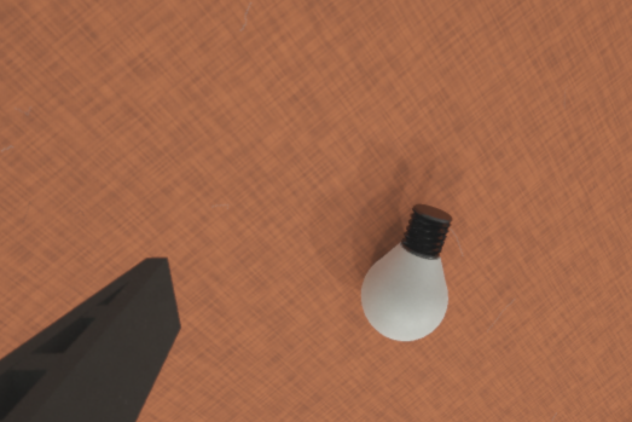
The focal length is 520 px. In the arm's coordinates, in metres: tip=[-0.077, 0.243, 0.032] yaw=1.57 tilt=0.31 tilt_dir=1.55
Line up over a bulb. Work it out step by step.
Bulb: pixel (410, 279)
Spot straight below the gripper: (312, 149)
Error right in the image ~ 0.028 m
Error up in the image ~ -0.048 m
Image right, in the arm's axes = (cos(yaw), sin(yaw)) = (cos(1.57), sin(1.57)) = (0.001, 1.000)
Image up, in the arm's axes = (-sin(yaw), cos(yaw)) = (-1.000, 0.001)
Move = error right * image right + error up * image up = 0.028 * (0.001, 1.000) + (-0.048) * (-1.000, 0.001) = (0.048, 0.028) m
New position = tip + move = (-0.077, 0.243) + (0.048, 0.028) = (-0.029, 0.271) m
Length of the move = sqrt(0.048**2 + 0.028**2) = 0.056 m
Lined up before moving (within 0.02 m)? 0.056 >= 0.02, so no
